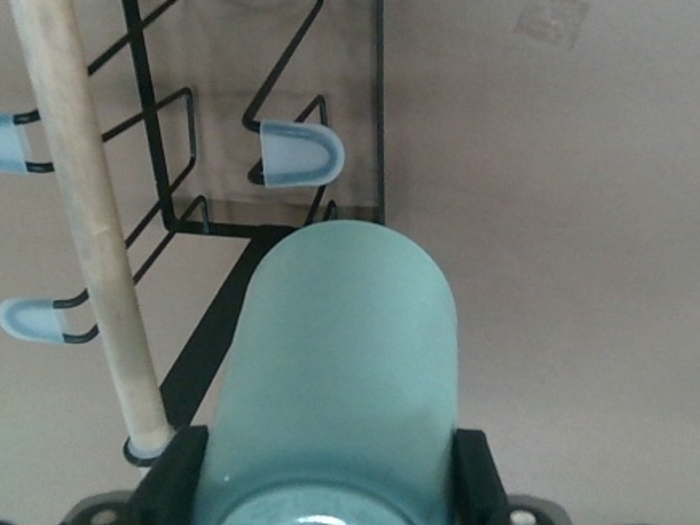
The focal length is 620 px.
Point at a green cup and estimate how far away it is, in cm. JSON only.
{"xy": [325, 514], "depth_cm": 12.5}
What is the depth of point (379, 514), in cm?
12.5
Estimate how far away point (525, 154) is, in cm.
33.4
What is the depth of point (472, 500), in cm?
12.3
